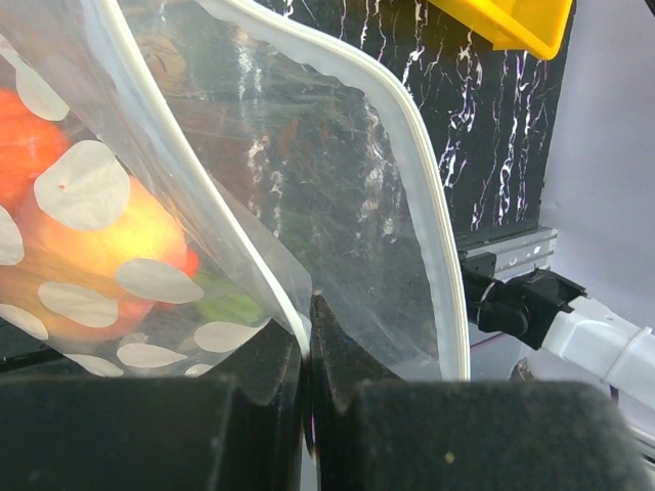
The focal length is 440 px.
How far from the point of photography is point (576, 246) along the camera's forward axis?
0.735 m

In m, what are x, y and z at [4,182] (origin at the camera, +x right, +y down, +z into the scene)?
(-0.092, -0.018, 0.122)

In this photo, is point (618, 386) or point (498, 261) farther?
point (498, 261)

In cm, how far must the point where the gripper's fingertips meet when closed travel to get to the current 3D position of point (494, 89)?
49.8

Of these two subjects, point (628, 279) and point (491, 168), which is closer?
point (491, 168)

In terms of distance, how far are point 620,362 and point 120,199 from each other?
472 millimetres

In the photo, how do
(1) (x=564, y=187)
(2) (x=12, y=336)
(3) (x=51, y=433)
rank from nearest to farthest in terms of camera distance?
1. (3) (x=51, y=433)
2. (2) (x=12, y=336)
3. (1) (x=564, y=187)

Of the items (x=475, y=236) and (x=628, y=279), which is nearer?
(x=475, y=236)

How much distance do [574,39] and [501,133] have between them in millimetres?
250

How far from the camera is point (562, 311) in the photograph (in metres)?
0.458

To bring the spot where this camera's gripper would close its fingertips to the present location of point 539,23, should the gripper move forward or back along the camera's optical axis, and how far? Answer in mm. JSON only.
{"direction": "forward", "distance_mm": 351}

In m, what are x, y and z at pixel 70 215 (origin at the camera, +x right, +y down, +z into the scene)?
(-0.074, -0.009, 0.125)

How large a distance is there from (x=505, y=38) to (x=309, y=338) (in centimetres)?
48.1

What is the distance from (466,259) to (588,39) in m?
0.395

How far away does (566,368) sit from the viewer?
0.761m

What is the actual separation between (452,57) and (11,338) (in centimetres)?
47.5

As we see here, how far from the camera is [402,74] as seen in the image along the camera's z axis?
44.0cm

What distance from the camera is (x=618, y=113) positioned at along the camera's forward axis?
0.660m

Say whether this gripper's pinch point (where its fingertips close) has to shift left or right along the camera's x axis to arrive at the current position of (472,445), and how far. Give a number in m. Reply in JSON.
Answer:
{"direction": "right", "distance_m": 0.017}

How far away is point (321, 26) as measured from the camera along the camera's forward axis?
365mm

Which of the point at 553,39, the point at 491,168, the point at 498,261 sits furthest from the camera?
the point at 498,261

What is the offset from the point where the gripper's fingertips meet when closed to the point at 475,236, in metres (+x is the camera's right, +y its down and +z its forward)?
(0.208, -0.031, 0.458)

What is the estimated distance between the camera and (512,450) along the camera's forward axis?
3.0 centimetres

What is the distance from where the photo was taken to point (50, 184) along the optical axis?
0.405 feet

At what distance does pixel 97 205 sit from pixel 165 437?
0.373 ft

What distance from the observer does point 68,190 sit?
124 millimetres

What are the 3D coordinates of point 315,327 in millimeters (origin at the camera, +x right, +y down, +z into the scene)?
(-3, 20, 108)
